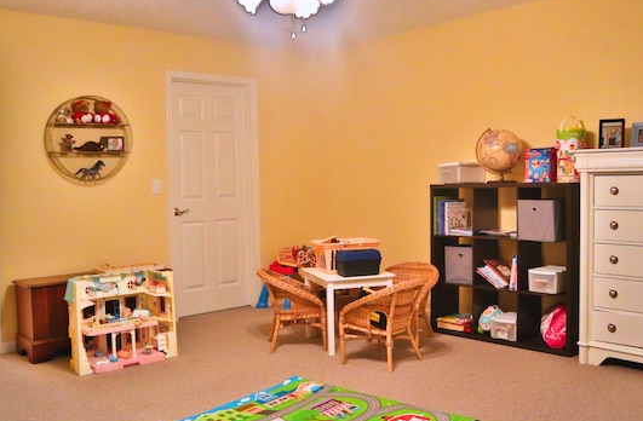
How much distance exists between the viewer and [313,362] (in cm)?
421

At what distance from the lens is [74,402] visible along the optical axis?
3612 millimetres

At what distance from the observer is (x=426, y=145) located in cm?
547

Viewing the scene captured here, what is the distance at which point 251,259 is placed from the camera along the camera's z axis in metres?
6.10

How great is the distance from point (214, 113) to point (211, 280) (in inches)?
61.2

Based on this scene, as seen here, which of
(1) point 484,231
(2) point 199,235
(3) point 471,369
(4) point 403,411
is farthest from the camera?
(2) point 199,235

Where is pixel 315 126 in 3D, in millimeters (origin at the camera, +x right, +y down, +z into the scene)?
(-62, -863, 6392)

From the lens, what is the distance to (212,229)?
585cm

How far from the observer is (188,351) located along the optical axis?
4.59m

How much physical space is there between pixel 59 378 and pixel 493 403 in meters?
2.70

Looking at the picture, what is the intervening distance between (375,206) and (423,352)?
1.85 meters

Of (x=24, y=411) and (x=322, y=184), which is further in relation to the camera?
(x=322, y=184)

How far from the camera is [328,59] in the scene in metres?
6.21

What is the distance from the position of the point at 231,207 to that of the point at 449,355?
8.55 feet

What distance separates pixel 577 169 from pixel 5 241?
161 inches

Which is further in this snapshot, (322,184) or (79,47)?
(322,184)

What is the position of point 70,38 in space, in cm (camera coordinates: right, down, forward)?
(-196, -135, 490)

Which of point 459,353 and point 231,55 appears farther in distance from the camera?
point 231,55

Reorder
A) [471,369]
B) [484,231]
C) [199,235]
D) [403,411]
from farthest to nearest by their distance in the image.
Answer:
1. [199,235]
2. [484,231]
3. [471,369]
4. [403,411]

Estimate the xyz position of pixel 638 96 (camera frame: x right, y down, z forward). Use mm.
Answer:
(2150, -775, 4198)

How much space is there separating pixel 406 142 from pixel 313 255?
1349mm

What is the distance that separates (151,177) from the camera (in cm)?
539

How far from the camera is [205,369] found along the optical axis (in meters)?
4.15
